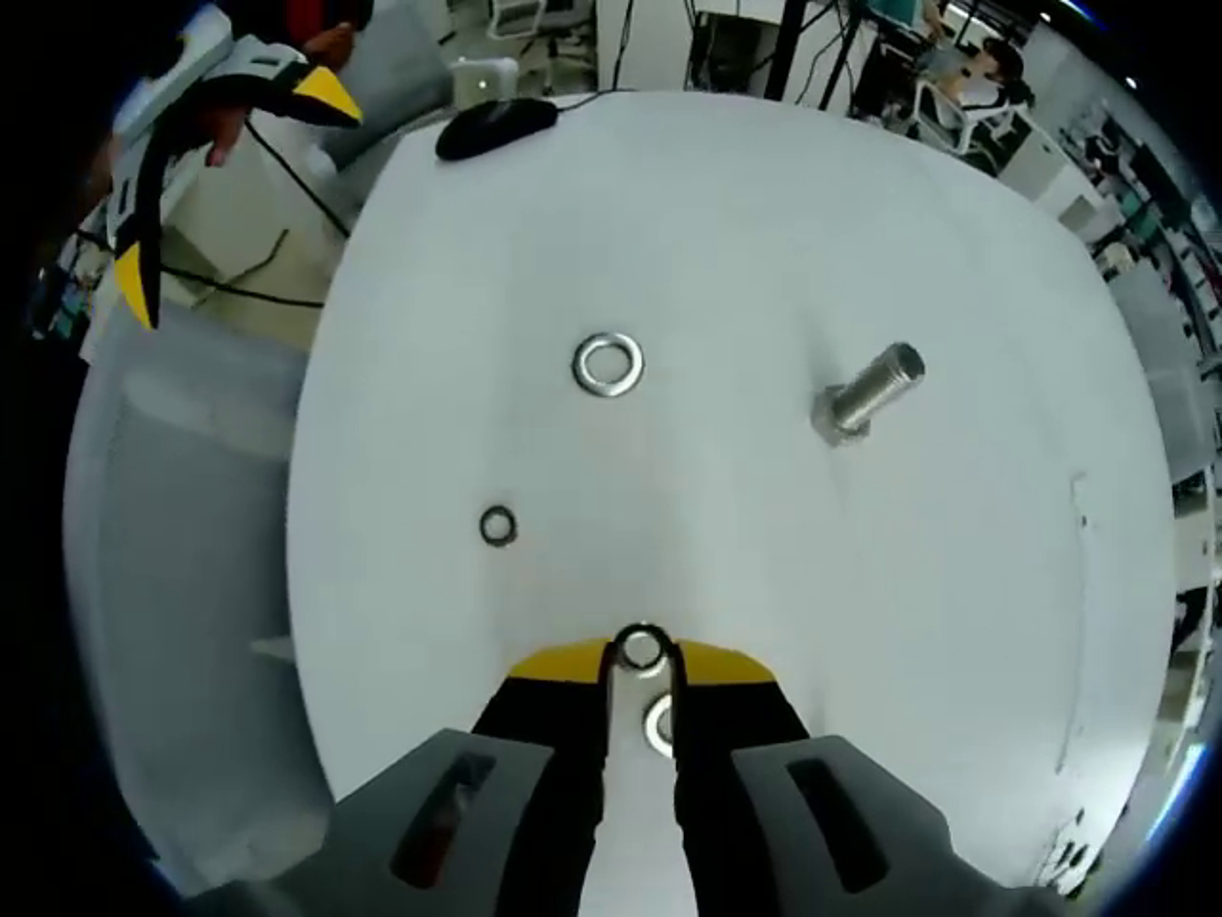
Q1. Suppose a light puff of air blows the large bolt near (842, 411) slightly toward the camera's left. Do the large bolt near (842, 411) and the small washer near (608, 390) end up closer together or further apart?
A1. Closer together

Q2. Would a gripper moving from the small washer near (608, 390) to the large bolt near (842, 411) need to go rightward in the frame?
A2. Yes

